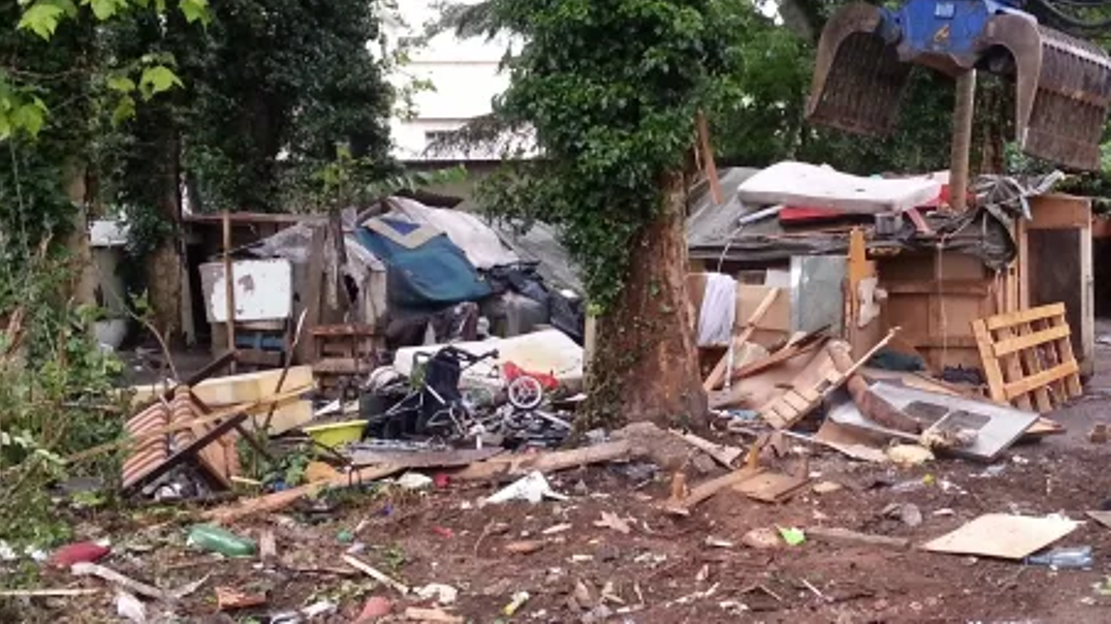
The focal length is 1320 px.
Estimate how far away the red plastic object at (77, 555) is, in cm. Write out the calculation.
Opposite edges: (51, 558), (110, 547)
Actual size ~ 33.7 cm
Apparent size = sqrt((110 - 51)**2 + (558 - 547)**2) = 60 px
Distance = focal length * actual size / apparent size = 1320 * 33.7 / 60 = 741.4 cm
